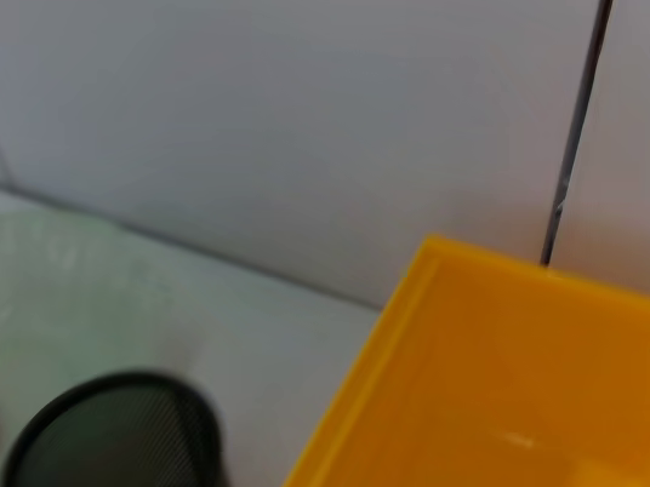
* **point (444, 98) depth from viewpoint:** 350 mm.
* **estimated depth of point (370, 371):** 293 mm.
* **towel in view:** No.
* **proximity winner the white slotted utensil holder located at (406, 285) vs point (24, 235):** Not in the image.
